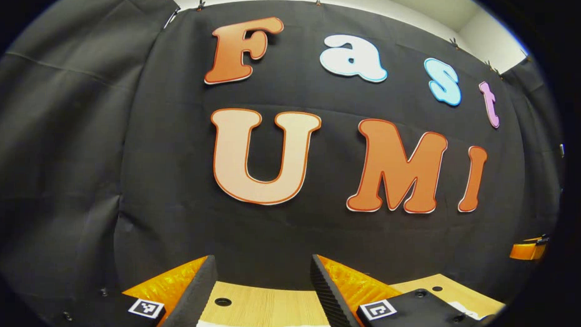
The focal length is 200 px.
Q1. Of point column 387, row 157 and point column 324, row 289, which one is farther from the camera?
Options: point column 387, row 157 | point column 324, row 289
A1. point column 387, row 157

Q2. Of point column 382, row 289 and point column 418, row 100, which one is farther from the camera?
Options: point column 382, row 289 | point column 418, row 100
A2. point column 418, row 100

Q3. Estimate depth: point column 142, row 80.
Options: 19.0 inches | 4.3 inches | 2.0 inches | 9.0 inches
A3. 19.0 inches

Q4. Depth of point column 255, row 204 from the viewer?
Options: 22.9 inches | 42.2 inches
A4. 22.9 inches

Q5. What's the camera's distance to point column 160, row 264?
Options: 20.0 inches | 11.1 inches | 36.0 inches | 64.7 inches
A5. 20.0 inches

